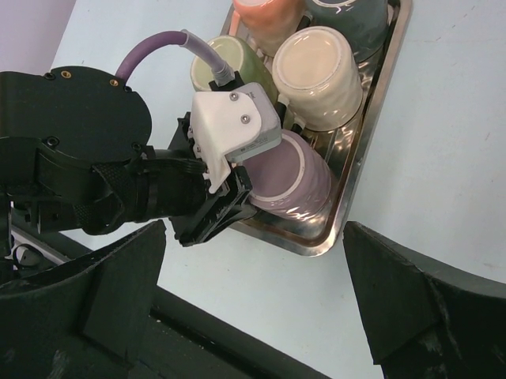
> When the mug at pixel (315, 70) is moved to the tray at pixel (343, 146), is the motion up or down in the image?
Down
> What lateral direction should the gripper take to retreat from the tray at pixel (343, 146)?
Left
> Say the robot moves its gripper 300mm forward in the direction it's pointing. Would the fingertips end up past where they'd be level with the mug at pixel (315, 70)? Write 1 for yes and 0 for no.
1
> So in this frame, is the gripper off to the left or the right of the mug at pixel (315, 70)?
Left
